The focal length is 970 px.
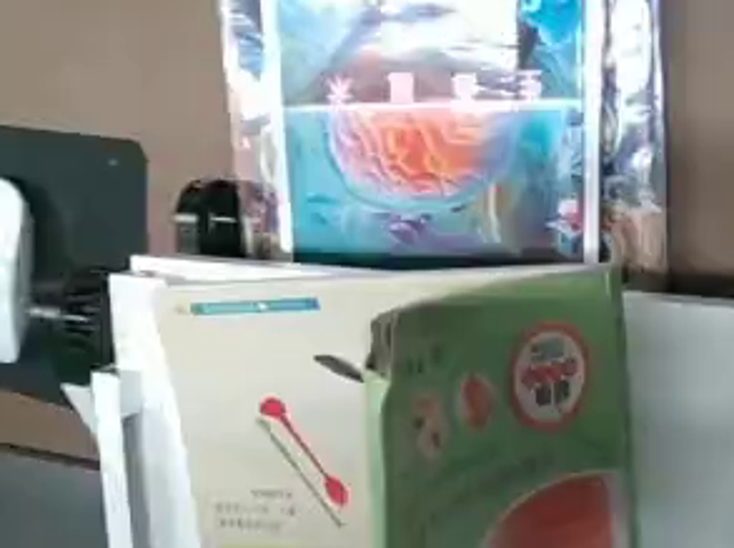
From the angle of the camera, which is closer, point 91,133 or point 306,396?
point 306,396

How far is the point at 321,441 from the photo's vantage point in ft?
1.088

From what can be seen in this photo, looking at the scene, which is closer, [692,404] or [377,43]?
[692,404]

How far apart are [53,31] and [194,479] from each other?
0.302m

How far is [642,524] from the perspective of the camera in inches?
11.53

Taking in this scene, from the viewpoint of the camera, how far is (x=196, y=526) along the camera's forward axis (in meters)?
0.376

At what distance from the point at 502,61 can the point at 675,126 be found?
2.96 inches

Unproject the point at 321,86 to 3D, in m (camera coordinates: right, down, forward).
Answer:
(-0.018, -0.080, 0.421)

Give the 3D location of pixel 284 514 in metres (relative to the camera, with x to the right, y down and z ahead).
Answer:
(-0.029, 0.086, 0.347)

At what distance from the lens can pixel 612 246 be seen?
397mm

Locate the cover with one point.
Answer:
[504,464]

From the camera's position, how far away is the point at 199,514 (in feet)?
1.196

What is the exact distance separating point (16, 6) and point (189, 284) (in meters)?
0.296

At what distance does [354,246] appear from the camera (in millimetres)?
433

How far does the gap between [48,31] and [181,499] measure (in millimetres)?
297

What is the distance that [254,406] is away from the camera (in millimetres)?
340

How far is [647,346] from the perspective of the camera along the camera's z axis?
282 mm

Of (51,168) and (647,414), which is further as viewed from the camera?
(51,168)
